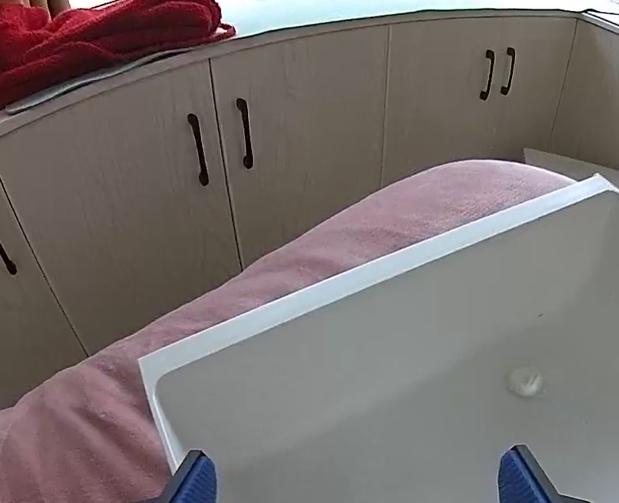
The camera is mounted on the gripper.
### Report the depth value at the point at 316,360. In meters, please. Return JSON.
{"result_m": 0.232}

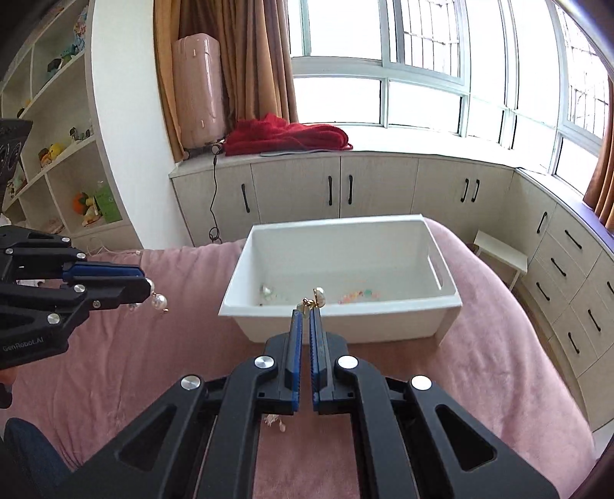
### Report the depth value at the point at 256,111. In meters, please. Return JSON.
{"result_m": 1.008}

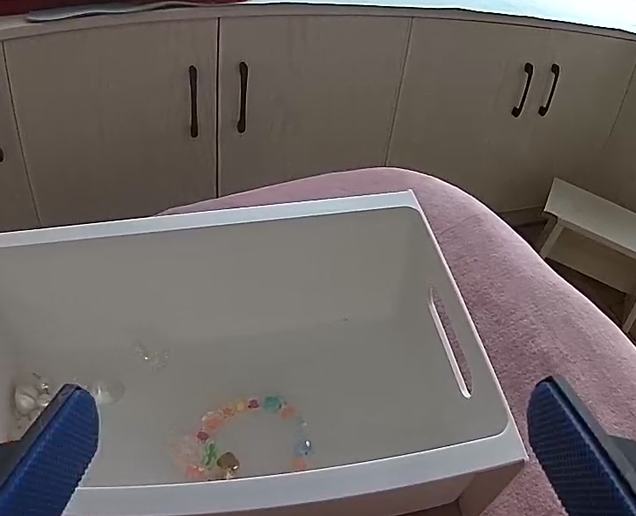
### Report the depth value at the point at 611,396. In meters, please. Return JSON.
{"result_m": 0.326}

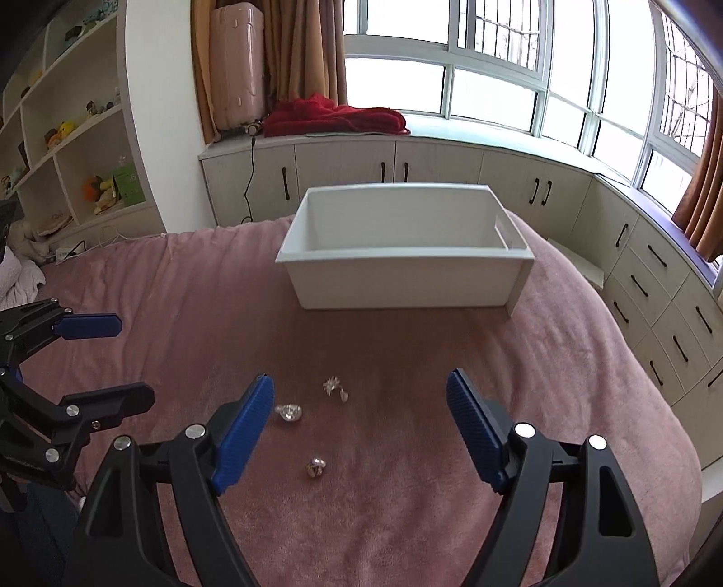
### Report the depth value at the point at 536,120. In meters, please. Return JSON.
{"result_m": 1.262}

